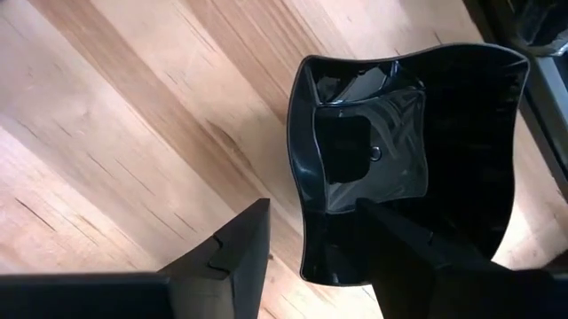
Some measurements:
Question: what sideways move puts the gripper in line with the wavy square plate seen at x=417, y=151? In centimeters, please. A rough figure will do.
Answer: 5 cm right

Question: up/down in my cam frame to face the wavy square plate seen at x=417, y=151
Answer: up

